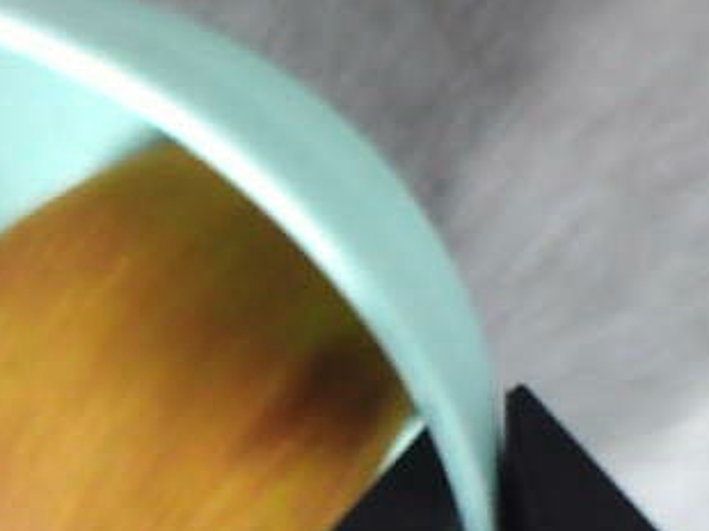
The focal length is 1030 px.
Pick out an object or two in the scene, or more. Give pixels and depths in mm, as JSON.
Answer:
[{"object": "golden oval fruit", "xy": [129, 433], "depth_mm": 110}]

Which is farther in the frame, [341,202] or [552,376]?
[552,376]

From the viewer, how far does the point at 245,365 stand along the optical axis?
11.1cm

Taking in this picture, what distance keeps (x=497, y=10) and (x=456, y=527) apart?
0.221 ft

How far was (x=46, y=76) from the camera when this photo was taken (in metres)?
0.14

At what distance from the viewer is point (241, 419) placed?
4.37 inches

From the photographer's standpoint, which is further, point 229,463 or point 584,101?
point 584,101

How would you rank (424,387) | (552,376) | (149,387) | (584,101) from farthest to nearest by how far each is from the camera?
1. (552,376)
2. (584,101)
3. (149,387)
4. (424,387)

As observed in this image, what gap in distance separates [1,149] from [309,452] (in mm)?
62

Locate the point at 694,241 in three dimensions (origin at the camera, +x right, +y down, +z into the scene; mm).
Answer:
(47, -3, 138)

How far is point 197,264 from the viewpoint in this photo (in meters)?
0.11

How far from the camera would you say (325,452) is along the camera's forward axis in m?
0.12

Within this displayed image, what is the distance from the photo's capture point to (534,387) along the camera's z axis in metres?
0.16

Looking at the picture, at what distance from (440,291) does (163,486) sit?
3.4 cm

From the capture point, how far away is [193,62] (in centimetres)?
9.1

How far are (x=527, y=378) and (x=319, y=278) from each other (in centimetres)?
5.1

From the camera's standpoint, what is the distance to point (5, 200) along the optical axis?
15.0 centimetres

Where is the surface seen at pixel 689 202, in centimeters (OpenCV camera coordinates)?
(4.5, -0.8, 13.5)
